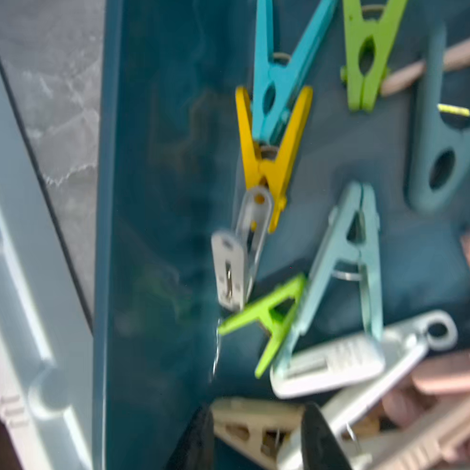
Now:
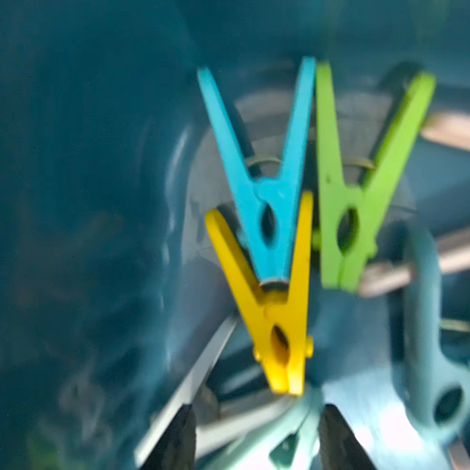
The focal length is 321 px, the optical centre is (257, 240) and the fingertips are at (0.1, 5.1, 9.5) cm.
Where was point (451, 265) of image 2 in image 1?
[456, 57]
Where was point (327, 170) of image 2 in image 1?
[350, 10]
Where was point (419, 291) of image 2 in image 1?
[429, 74]
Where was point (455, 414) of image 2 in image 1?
[448, 179]
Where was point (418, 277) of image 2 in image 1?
[427, 66]
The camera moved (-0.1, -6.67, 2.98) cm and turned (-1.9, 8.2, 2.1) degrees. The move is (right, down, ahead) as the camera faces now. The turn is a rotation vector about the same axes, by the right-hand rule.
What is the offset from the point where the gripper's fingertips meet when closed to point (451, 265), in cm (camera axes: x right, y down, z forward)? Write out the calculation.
In image 1: (456, 57)
Lens distortion: small, but non-square pixels can throw off triangulation
Depth by eye ≈ 8.1 cm
Right of the camera = (x - centre x) * depth / focal length = (451 - 257) * 8.1 / 321 = 4.9 cm
Down from the camera = (y - centre y) * depth / focal length = (265 - 240) * 8.1 / 321 = 0.6 cm
Offset = (right, down, depth) - fingertips = (4.9, 0.6, 8.1) - (0.1, 5.1, 9.5) = (4.8, -4.5, -1.4) cm
Would closing now pinch that exact spot? no
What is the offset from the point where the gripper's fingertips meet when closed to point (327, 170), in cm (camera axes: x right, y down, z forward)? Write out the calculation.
In image 1: (350, 10)
Lens distortion: small, but non-square pixels can throw off triangulation
Depth by eye ≈ 8.4 cm
Right of the camera = (x - centre x) * depth / focal length = (327 - 257) * 8.4 / 321 = 1.8 cm
Down from the camera = (y - centre y) * depth / focal length = (170 - 240) * 8.4 / 321 = -1.8 cm
Offset = (right, down, depth) - fingertips = (1.8, -1.8, 8.4) - (0.1, 5.1, 9.5) = (1.7, -6.9, -1.1) cm
Would closing now pinch that exact spot? no
